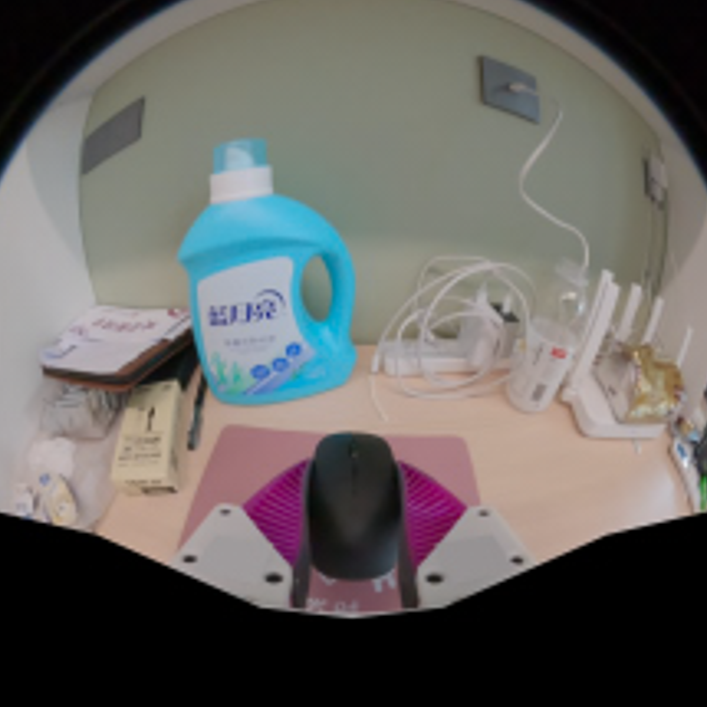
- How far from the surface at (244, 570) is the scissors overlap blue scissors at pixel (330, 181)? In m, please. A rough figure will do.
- I can't tell, because I don't see any scissors overlap blue scissors.
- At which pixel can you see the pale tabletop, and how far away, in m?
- (527, 468), 0.24 m
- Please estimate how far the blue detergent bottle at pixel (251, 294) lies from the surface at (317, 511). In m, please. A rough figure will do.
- 0.20 m
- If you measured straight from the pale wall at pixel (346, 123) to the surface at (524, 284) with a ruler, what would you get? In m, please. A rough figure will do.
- 0.32 m
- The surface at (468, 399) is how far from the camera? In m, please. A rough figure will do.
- 0.33 m
